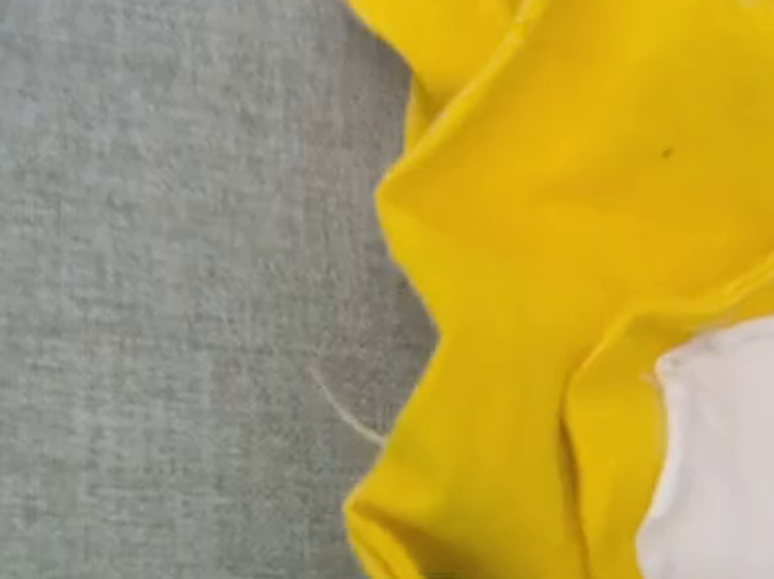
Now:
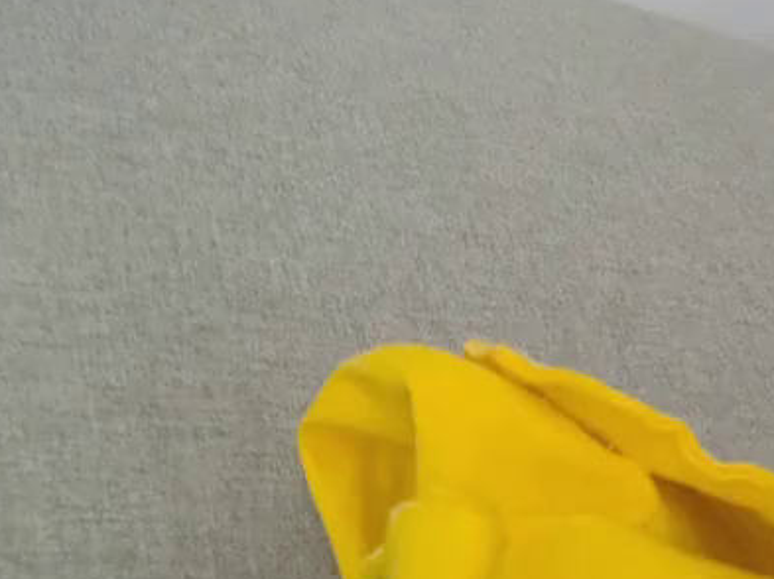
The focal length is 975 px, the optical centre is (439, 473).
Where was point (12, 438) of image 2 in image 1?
out of view
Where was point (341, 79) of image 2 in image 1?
out of view
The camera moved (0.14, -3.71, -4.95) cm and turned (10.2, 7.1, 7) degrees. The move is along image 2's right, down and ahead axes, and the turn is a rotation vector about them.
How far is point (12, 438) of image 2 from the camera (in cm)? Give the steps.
In image 1: out of view, so can't triangulate
Estimated depth ≈ 17.4 cm
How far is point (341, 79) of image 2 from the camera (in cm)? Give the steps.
In image 1: out of view, so can't triangulate
Estimated depth ≈ 27.6 cm
